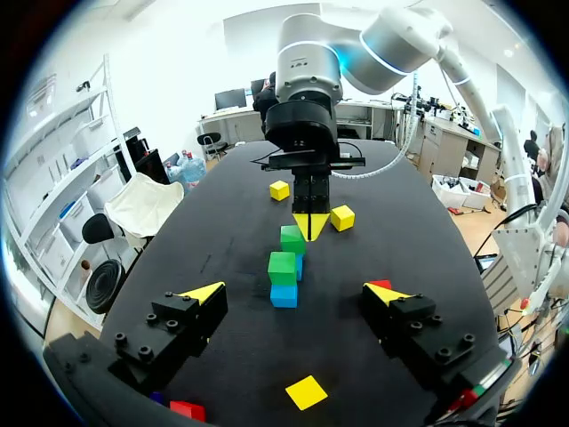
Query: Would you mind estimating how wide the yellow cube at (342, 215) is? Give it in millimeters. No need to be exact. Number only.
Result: 41
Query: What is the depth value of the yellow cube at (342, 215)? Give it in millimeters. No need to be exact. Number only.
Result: 311
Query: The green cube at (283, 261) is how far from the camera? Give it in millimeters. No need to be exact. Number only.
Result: 216
